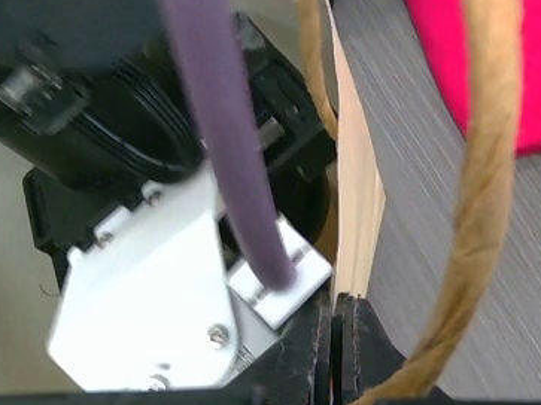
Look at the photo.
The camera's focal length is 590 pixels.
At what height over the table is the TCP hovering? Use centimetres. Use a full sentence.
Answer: To bring its tips level with the table, the hand must descend 27.3 cm.
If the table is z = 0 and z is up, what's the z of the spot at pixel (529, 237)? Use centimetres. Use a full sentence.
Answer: Relative to the table, the height of the spot at pixel (529, 237) is 0.0 cm.
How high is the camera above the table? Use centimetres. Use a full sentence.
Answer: The camera is 41.7 cm above the table.
